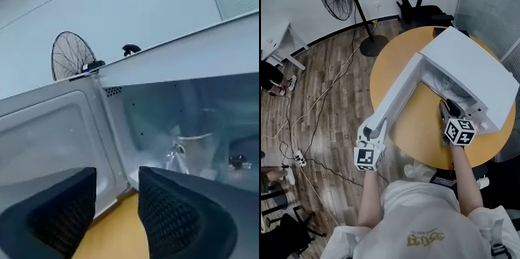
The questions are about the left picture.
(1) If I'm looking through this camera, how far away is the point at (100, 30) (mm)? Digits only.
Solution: 1642
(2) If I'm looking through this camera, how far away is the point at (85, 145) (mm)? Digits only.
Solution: 280
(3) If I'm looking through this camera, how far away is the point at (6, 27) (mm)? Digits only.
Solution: 1734
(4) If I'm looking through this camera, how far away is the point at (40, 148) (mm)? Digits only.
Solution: 230
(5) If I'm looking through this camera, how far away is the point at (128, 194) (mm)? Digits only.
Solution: 350
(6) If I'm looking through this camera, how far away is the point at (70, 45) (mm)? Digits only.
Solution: 1192
